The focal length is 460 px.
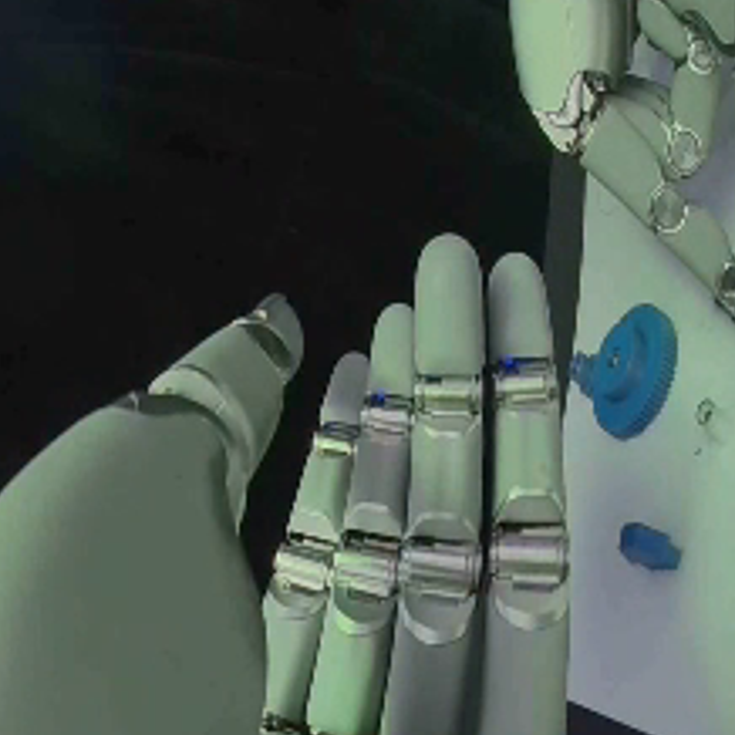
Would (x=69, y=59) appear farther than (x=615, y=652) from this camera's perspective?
Yes

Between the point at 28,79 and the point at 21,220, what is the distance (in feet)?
0.98

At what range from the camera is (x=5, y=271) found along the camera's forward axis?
1.854 ft

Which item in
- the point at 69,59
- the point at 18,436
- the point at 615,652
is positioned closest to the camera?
the point at 615,652

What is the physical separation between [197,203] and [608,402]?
571 millimetres

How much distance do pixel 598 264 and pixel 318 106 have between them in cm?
51.7

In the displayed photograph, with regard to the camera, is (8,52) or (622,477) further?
(8,52)

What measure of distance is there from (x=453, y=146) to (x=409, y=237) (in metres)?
0.17

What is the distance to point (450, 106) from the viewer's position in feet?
2.45

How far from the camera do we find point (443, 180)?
27.57 inches

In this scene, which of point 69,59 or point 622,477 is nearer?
point 622,477

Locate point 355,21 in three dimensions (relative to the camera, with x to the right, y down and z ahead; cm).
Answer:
(0.9, -50.2, 78.2)

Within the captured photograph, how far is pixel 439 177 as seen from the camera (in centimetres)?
70.1

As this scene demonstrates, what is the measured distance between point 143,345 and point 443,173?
0.48 metres

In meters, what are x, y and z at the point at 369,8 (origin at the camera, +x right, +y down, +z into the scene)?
(0.036, -0.535, 0.799)

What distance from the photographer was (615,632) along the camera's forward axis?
9.23 inches

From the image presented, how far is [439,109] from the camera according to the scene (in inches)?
29.23

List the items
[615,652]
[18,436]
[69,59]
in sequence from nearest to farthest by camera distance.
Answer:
[615,652] → [18,436] → [69,59]

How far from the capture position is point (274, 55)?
73.4cm

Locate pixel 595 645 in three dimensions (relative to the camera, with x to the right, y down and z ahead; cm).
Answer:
(14.4, 12.2, 24.7)

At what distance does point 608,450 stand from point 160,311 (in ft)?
1.76

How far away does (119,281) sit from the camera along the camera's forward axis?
58.7 cm

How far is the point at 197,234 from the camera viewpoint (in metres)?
0.62
